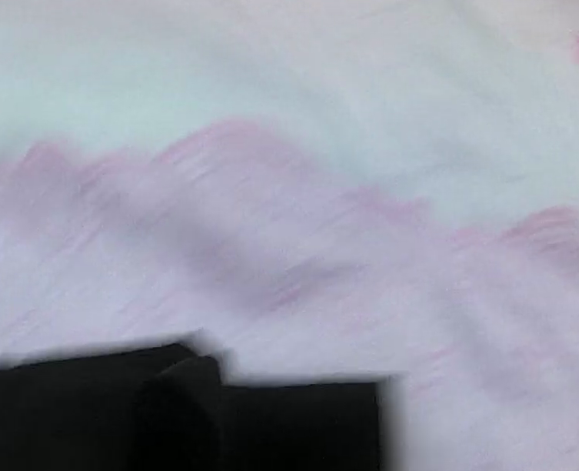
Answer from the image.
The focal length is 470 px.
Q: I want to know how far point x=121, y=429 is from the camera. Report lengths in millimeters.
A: 126
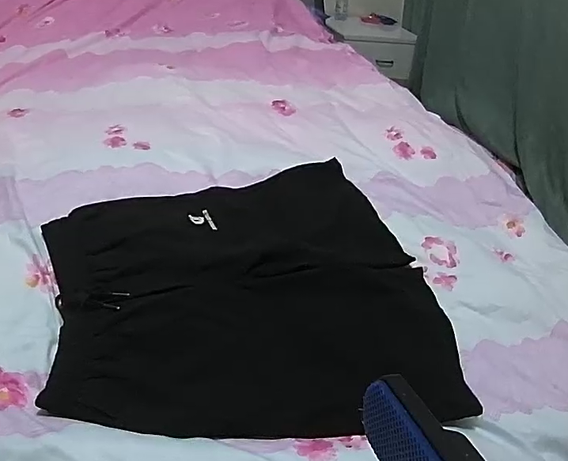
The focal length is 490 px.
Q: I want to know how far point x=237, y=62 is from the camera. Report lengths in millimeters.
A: 1257
